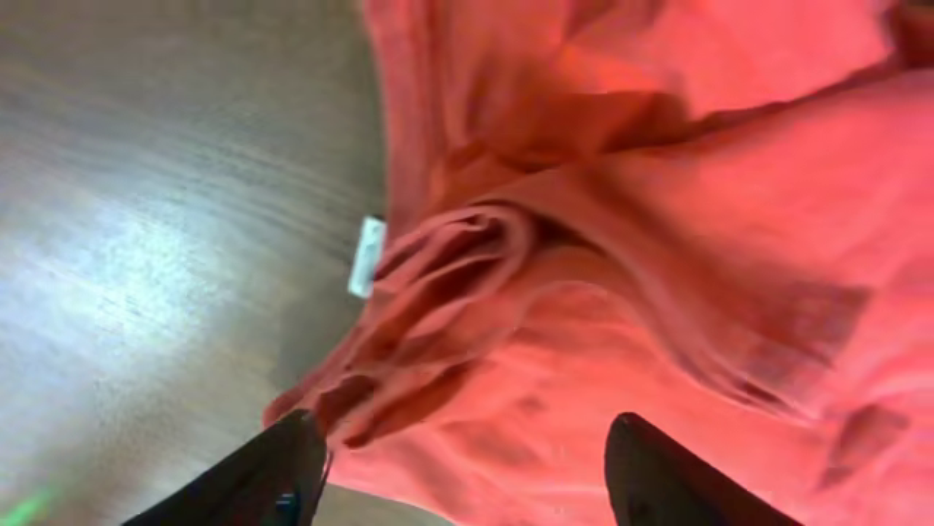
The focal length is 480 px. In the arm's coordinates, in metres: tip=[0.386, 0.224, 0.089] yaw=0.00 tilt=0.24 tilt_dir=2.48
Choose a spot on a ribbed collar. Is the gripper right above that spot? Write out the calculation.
Ribbed collar: at (467, 250)
Spot straight below the gripper: (497, 325)
Error right in the image ≈ -0.010 m
Error up in the image ≈ 0.022 m
Image right, in the arm's axes = (cos(yaw), sin(yaw)) = (cos(0.00), sin(0.00)) = (1.000, 0.000)
Image up, in the arm's axes = (-sin(yaw), cos(yaw)) = (0.000, 1.000)
Move = error right × image right + error up × image up = -0.010 × (1.000, 0.000) + 0.022 × (0.000, 1.000) = (-0.010, 0.022) m
Goal = tip + move = (0.386, 0.224) + (-0.010, 0.022) = (0.376, 0.246) m
Length of the move = √((-0.010)² + 0.022²) = 0.024 m
Lined up (within 0.02 m)? 0.024 ≥ 0.02, so no
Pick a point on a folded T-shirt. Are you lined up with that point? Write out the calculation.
Folded T-shirt: at (701, 219)
Spot straight below the gripper: (497, 325)
Error right in the image ≈ 0.060 m
Error up in the image ≈ 0.032 m
Image right, in the arm's axes = (cos(yaw), sin(yaw)) = (cos(0.00), sin(0.00)) = (1.000, 0.000)
Image up, in the arm's axes = (-sin(yaw), cos(yaw)) = (0.000, 1.000)
Move = error right × image right + error up × image up = 0.060 × (1.000, 0.000) + 0.032 × (0.000, 1.000) = (0.060, 0.032) m
Goal = tip + move = (0.386, 0.224) + (0.060, 0.032) = (0.446, 0.256) m
Length of the move = √(0.060² + 0.032²) = 0.068 m
Lined up (within 0.02 m)? 0.068 ≥ 0.02, so no
